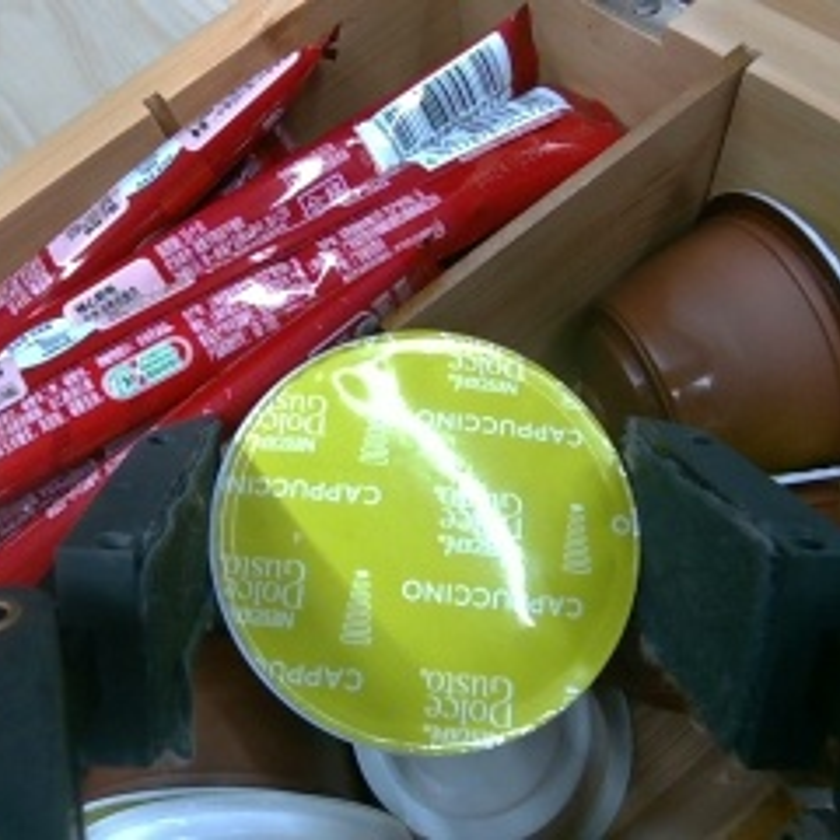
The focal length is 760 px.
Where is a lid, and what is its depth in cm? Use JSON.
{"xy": [421, 523], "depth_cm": 8.1}
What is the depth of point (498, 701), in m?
0.076
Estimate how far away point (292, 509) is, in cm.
8.2
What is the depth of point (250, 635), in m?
0.079
